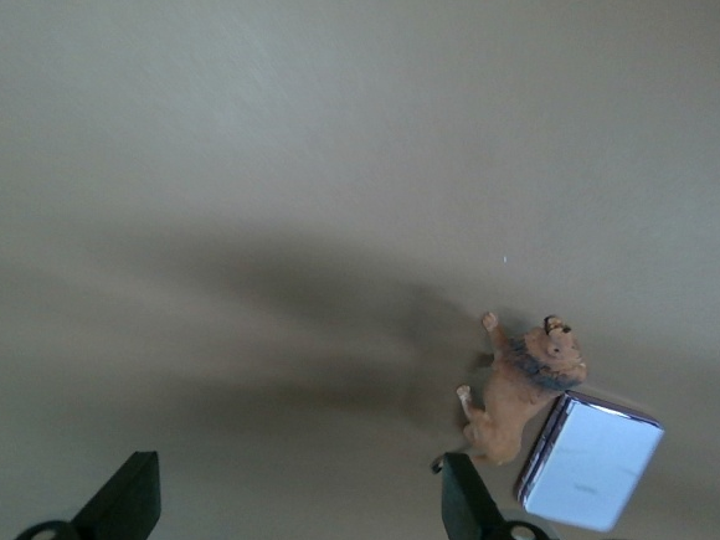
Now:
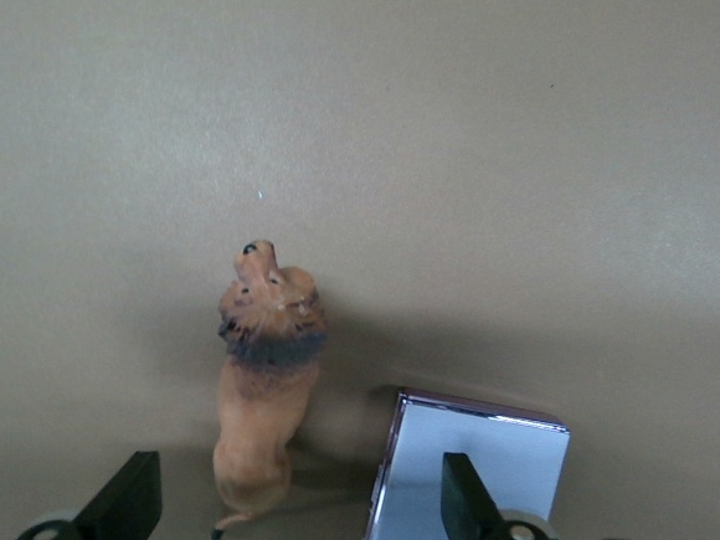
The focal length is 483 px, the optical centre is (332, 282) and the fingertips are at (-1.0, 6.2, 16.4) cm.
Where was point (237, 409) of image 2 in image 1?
[514, 406]
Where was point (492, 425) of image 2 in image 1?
[620, 420]
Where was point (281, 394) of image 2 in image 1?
[544, 401]
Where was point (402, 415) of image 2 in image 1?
[569, 408]
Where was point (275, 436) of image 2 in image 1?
[526, 421]
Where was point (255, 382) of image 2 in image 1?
[535, 395]
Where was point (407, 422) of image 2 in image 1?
[573, 413]
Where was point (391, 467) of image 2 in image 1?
[557, 438]
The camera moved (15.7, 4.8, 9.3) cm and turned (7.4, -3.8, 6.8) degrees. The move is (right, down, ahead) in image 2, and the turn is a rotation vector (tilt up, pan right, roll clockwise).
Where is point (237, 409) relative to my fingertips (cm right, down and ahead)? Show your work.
Match in image 1: (514, 406)
Lens distortion: small
With the camera's turn undone = (514, 406) rotated by (-7.4, 3.8, -6.8) degrees = (578, 453)
Disparity in x = 578 - 237 = 341 px
Pixels from centre = 578 - 332 = 246 px
Depth = (focal length * move right - pixels from centre * move ahead) / disparity = (483 * 15.7 - 246 * 9.3) / 341 = (7583.1 - 2287.8) / 341 = 5295.3 / 341 = 15.5 cm
Right of the camera = (x - centre x) * depth / focal length = (237 - 332) * 15.5 / 483 = -3.0 cm
Down from the camera = (y - centre y) * depth / focal length = (409 - 282) * 15.5 / 483 = 4.1 cm
From the fingertips = (right, down, depth) - fingertips = (-3.0, 4.1, 15.5) - (-1.0, 6.2, 16.4) = (-2.0, -2.1, -0.9) cm
Would the fingertips close on that exact spot? no
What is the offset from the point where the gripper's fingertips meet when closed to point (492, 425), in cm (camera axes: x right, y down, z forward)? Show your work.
Match in image 1: (620, 420)
Lens distortion: small
With the camera's turn undone = (620, 420) rotated by (-7.4, 3.8, -6.8) degrees = (699, 457)
Disparity in x = 699 - 492 = 207 px
Pixels from centre = 699 - 332 = 367 px
Depth = (focal length * move right - pixels from centre * move ahead) / disparity = (483 * 15.7 - 367 * 9.3) / 207 = (7583.1 - 3413.1) / 207 = 4170 / 207 = 20.1 cm
Right of the camera = (x - centre x) * depth / focal length = (492 - 332) * 20.1 / 483 = 6.7 cm
Down from the camera = (y - centre y) * depth / focal length = (425 - 282) * 20.1 / 483 = 6.0 cm
From the fingertips = (right, down, depth) - fingertips = (6.7, 6.0, 20.1) - (-1.0, 6.2, 16.4) = (7.7, -0.2, 3.7) cm
Would the fingertips close on that exact spot? no
